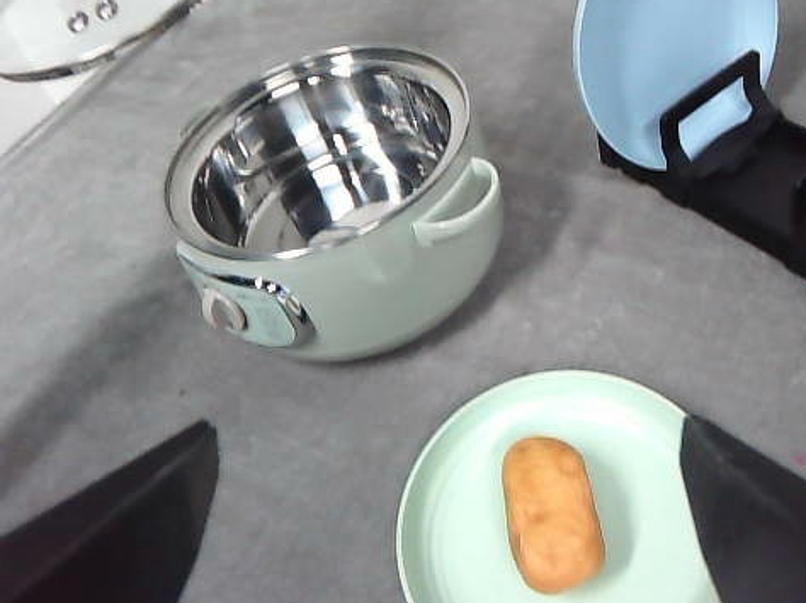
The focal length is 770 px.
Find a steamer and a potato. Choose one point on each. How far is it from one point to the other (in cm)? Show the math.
Steamer: pixel (332, 192), depth ≈ 66.3 cm
Potato: pixel (551, 513), depth ≈ 42.3 cm
Difference in the image plane ≈ 25.3 cm
Depth difference = 66.3 − 42.3 = 24.0 cm
Distance = √(difference in the image plane² + depth difference²) = √(25.3² + 24.0²) = 34.9 cm
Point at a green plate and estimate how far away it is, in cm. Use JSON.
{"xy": [463, 534], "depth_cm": 47.8}
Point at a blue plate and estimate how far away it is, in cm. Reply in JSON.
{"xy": [674, 16], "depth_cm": 61.6}
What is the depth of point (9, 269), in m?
0.78
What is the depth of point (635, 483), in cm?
47.4
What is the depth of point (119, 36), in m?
0.41
